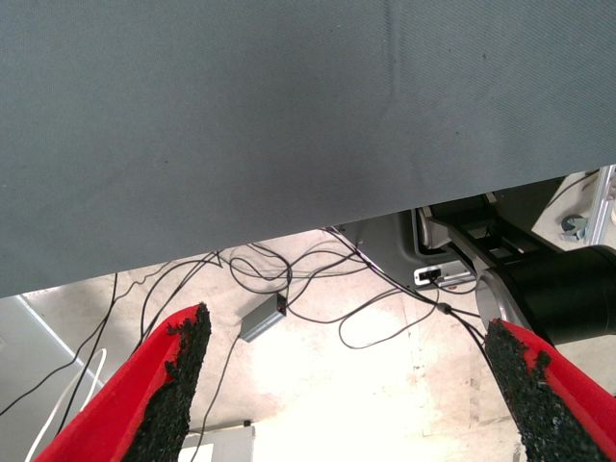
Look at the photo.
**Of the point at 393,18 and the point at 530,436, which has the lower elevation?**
It's the point at 393,18.

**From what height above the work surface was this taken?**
It's 0.193 meters up.

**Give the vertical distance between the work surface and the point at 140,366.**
Its height is 0.148 meters.

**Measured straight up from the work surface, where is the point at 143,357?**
Its height is 0.145 meters.

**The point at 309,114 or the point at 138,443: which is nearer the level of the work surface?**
The point at 309,114 is lower.

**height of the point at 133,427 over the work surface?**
Its height is 0.159 meters.

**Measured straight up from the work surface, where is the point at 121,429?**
It's 0.160 meters up.

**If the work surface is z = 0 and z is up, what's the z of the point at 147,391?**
Its height is 0.152 meters.

